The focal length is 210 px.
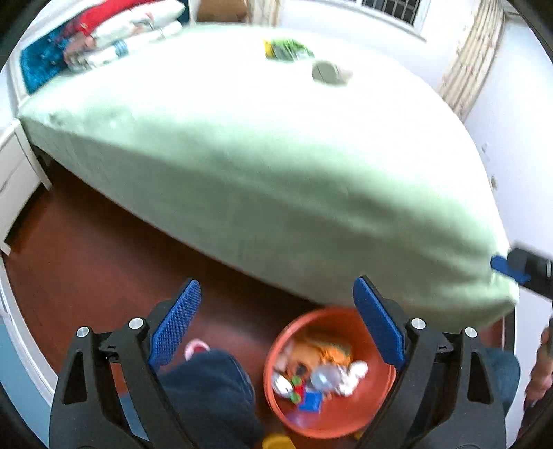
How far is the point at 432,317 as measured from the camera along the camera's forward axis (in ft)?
0.812

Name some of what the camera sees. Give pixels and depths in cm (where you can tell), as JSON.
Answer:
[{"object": "orange bucket", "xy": [332, 411]}, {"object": "green packet", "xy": [287, 50], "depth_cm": 34.6}, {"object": "green bed", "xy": [277, 155], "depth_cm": 19.1}, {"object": "white crumpled tissue", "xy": [353, 375], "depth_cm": 35.3}, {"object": "yellow stool", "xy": [277, 442]}]

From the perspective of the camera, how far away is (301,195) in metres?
0.204

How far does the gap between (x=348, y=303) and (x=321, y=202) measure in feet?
0.674

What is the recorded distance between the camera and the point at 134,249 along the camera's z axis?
61.3cm

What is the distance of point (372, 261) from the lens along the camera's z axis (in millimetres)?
229

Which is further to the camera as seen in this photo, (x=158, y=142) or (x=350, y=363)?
(x=350, y=363)

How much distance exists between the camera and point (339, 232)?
0.218m

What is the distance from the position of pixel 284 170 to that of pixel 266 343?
0.500m

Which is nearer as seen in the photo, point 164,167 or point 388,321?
point 388,321

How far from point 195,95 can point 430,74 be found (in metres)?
2.472

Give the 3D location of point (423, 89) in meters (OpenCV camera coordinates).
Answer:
(0.571, -0.534, 0.560)

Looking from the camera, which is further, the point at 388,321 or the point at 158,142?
the point at 158,142

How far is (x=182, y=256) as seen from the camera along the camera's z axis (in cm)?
63.0

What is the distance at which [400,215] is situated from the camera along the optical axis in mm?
182

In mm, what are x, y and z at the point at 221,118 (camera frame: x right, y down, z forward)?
(-61, -114, 202)

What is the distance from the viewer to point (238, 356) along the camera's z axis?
0.488 meters

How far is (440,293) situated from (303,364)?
319 millimetres
